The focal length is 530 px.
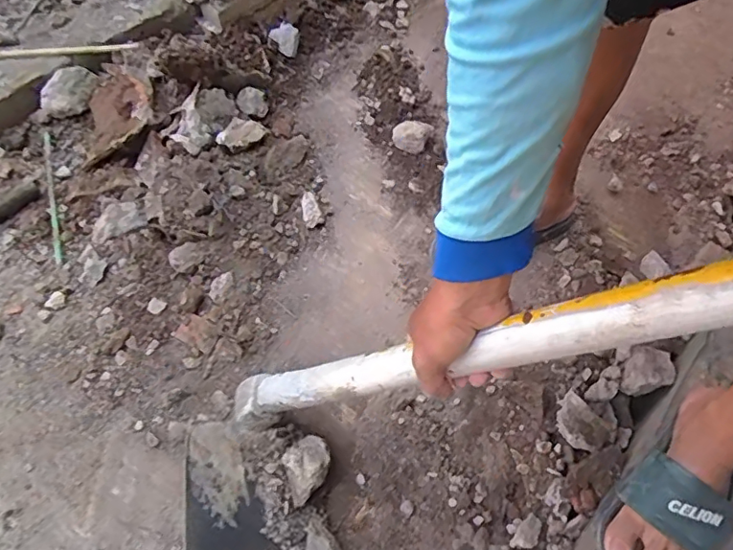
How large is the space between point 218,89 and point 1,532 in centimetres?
73.9

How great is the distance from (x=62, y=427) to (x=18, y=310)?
20.8cm

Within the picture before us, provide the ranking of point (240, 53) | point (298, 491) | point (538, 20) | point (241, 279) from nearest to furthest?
point (538, 20) → point (298, 491) → point (241, 279) → point (240, 53)

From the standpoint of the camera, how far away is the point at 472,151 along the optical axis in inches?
13.73

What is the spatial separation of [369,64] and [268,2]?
11.13 inches

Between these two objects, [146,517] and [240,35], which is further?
[240,35]

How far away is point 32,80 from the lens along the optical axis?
3.300ft

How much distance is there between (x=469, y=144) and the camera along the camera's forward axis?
34.8cm

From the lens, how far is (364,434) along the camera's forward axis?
73.2cm

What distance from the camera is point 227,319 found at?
0.811 metres

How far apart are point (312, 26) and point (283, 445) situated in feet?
2.935

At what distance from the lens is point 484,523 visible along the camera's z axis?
2.142 feet

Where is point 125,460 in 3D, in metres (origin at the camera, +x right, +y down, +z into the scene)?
(-0.312, 0.241, 0.720)

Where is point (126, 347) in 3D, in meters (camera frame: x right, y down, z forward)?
(-0.339, 0.103, 0.789)

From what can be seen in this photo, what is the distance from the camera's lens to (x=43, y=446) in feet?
2.411

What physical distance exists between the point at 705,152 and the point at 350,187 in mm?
681

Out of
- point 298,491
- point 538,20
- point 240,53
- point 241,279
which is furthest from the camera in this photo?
point 240,53

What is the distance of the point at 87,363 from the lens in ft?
2.565

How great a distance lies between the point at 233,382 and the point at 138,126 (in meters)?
0.495

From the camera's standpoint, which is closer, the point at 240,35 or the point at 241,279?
the point at 241,279

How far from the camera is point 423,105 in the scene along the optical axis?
1056mm

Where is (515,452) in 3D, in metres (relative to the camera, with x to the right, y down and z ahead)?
(0.200, 0.237, 0.698)
